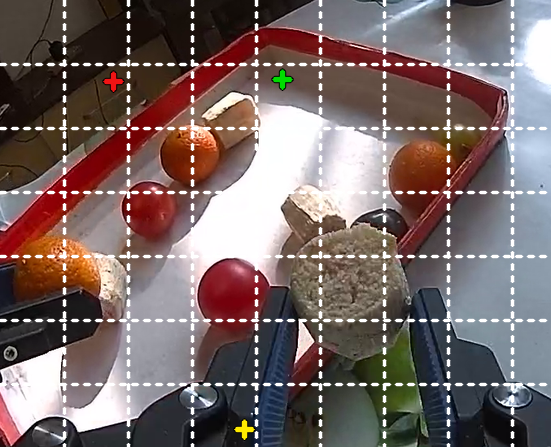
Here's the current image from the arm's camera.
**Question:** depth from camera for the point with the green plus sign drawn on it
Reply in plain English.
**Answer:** Around 0.353 m.

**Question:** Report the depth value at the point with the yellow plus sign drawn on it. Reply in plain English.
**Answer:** 0.078 m or so.

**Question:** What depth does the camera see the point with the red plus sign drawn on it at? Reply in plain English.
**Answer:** I'd say 1.679 m.

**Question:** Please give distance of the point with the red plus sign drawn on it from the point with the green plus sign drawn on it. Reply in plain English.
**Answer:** I'd say 1.503 m.

